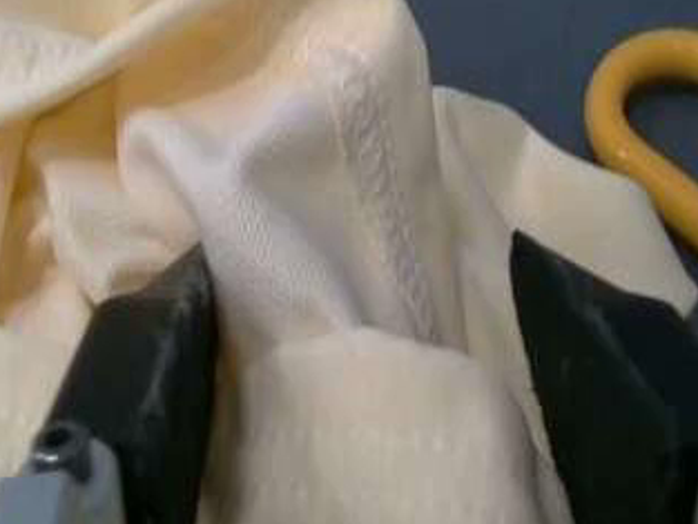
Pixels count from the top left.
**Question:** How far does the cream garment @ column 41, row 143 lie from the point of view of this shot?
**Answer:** 6.5 inches

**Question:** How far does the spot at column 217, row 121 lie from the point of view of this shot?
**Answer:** 6.0 inches

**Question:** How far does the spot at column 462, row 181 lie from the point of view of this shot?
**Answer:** 6.9 inches

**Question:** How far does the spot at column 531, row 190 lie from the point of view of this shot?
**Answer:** 7.1 inches

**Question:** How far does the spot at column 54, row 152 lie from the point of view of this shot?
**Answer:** 6.4 inches

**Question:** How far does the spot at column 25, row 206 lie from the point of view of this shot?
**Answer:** 6.5 inches

